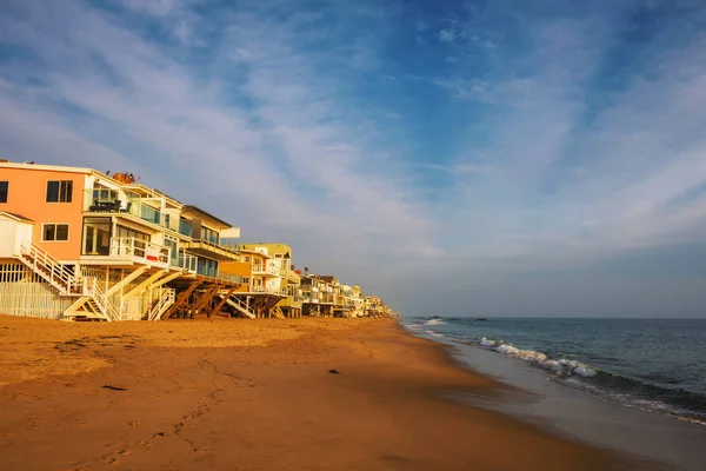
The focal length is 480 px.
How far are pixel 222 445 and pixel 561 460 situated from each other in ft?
17.9

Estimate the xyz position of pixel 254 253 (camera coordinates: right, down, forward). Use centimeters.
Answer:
(-1149, 213, 5609)

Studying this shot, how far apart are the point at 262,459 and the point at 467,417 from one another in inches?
231

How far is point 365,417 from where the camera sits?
32.1ft

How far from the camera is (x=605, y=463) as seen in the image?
799 cm

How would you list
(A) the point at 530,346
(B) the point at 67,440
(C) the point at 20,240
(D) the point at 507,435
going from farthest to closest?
1. (A) the point at 530,346
2. (C) the point at 20,240
3. (D) the point at 507,435
4. (B) the point at 67,440

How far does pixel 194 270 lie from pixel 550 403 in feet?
94.8

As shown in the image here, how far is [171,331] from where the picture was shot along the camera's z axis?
79.8 feet

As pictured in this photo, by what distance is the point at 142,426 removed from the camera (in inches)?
288

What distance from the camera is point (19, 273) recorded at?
26.8 m

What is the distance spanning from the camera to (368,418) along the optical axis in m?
9.70

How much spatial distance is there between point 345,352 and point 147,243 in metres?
14.1

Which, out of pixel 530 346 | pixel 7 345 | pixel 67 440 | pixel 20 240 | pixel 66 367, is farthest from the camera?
pixel 530 346

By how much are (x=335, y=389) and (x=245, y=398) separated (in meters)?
3.32

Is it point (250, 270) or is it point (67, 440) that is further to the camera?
point (250, 270)

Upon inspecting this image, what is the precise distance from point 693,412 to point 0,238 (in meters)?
31.5

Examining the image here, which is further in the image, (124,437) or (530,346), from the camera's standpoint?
(530,346)

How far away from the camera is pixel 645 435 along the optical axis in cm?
1030

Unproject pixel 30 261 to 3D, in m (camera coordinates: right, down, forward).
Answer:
(-17.77, 1.46, 26.39)

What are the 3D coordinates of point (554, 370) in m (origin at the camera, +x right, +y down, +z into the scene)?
(9.56, 6.38, 22.73)

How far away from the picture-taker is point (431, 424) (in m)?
9.70

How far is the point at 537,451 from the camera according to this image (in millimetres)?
8375

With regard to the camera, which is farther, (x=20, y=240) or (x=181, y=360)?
(x=20, y=240)
